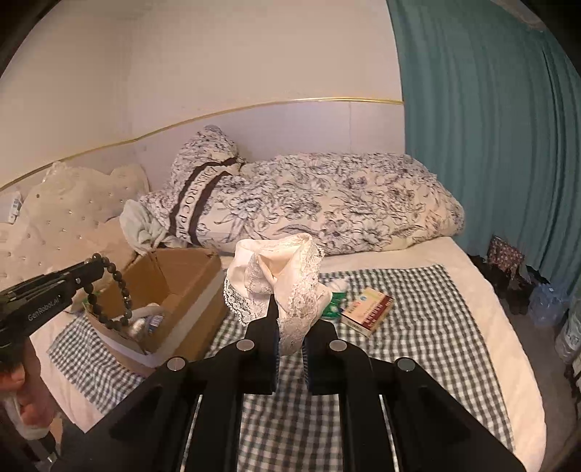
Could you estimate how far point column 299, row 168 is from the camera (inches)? 33.7
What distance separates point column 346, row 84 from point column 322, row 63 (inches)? 7.5
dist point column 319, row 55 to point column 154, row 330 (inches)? 58.4
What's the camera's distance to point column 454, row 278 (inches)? 19.3
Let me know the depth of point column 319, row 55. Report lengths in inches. 38.4
